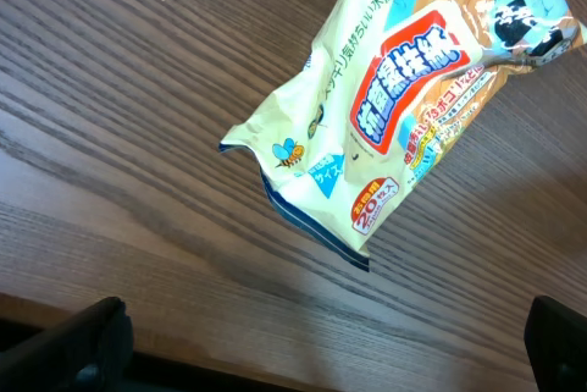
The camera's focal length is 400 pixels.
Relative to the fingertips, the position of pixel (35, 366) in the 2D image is lower.
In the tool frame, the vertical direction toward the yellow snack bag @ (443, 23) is up.
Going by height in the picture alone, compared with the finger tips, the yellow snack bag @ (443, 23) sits higher.
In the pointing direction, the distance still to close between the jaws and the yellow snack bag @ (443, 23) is 6 inches.
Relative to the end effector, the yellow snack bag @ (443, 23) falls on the right.
